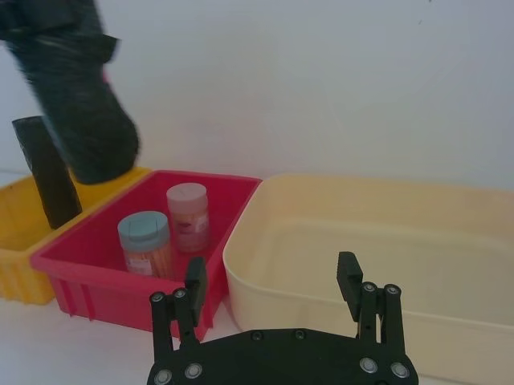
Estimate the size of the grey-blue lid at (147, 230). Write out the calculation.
Real span ≈ 4.5 cm
Edge pixels: (119, 235), (168, 228)
Apparent span = √((168 − 119)² + (235 − 228)²) = 49 px
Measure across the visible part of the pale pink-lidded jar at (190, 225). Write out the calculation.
Real span ≈ 8.3 cm
Edge pixels: (184, 183), (195, 251)
Apparent span = √((195 − 184)² + (251 − 183)²) = 69 px
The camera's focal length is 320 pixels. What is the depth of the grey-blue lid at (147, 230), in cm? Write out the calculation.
Depth = focal length × real span / apparent span = 320 × 4.5 / 49 = 29.4 cm
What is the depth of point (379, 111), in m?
0.415
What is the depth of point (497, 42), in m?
0.342
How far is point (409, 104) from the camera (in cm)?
40.0
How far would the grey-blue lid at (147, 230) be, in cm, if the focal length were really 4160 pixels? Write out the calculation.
Depth = focal length × real span / apparent span = 4160 × 4.5 / 49 = 382.0 cm
